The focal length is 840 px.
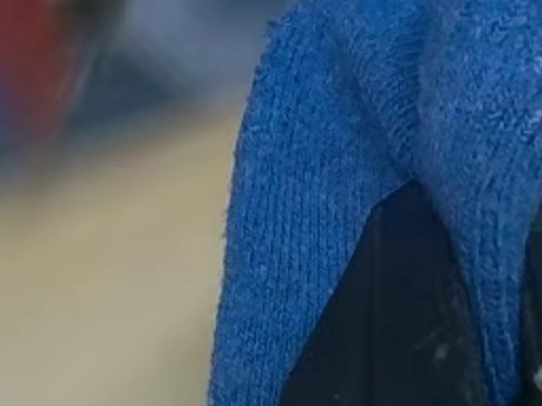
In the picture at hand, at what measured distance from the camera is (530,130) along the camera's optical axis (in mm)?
71

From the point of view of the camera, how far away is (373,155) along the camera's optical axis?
98mm

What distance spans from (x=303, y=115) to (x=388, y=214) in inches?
1.07

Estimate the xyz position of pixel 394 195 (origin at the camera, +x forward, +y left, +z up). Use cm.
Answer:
(8.6, -1.3, 0.1)

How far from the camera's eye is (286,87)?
10.7 centimetres

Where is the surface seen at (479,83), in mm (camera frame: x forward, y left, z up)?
(73, -19, 11)

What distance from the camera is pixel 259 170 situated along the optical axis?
10.5 cm

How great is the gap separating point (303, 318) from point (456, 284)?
1.07 inches

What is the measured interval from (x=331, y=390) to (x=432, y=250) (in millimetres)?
15

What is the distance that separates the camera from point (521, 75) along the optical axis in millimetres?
72

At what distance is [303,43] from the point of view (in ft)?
0.357

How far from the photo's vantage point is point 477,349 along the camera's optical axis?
0.211 ft

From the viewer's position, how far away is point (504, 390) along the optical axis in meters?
0.065

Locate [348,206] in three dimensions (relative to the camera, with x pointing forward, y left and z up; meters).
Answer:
(0.096, -0.009, 0.000)

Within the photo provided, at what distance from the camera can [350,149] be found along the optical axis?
100 mm

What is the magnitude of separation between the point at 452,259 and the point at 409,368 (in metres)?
0.013
